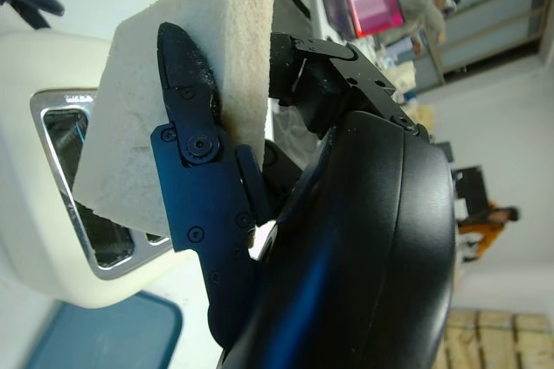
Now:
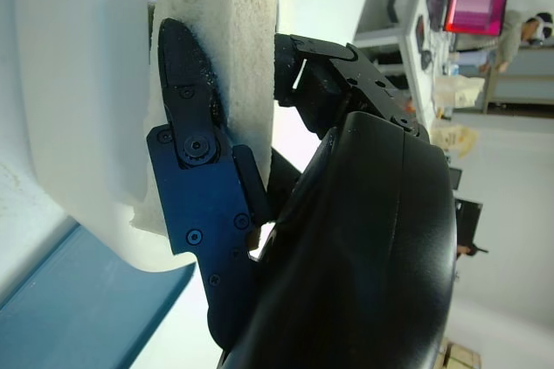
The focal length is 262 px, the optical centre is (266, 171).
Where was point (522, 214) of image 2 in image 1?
[521, 159]
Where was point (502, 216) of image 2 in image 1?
[503, 168]
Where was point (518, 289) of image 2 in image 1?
[553, 231]
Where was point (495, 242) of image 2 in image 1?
[510, 195]
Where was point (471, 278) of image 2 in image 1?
[505, 239]
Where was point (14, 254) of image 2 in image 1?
[17, 345]
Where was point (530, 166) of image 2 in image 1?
[505, 113]
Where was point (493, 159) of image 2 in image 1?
[469, 121]
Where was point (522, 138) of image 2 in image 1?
[485, 92]
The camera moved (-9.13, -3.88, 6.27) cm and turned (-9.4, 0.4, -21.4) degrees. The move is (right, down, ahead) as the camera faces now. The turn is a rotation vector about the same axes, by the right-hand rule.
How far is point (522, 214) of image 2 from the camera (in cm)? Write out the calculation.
Same point in image 1: (521, 159)
Lens distortion: too large to triangulate
Estimated depth ≈ 313.5 cm
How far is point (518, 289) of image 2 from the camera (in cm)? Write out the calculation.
Same point in image 1: (553, 231)
Lens distortion: too large to triangulate
Estimated depth ≈ 279.5 cm
